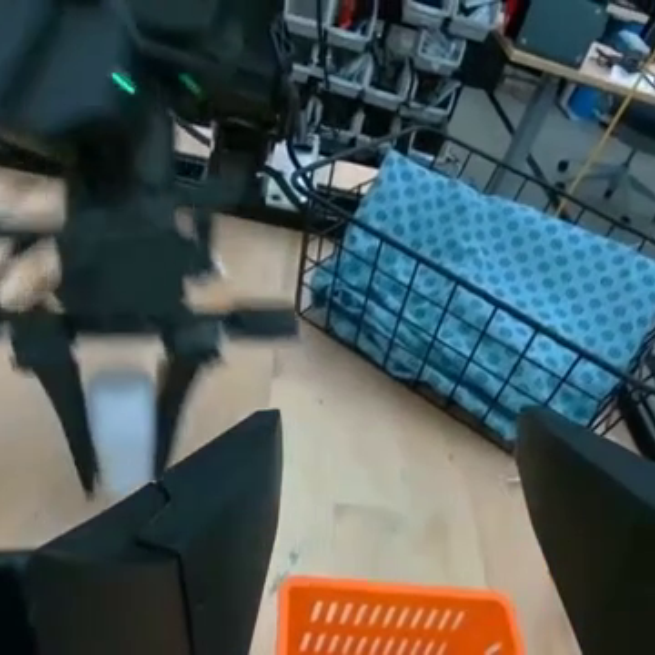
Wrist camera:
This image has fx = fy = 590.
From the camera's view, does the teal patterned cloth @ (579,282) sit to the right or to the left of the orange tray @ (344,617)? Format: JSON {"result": "right"}
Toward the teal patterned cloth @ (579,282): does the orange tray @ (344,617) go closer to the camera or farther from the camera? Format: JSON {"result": "farther"}
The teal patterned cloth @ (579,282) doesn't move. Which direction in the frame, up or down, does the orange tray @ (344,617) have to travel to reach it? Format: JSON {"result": "up"}
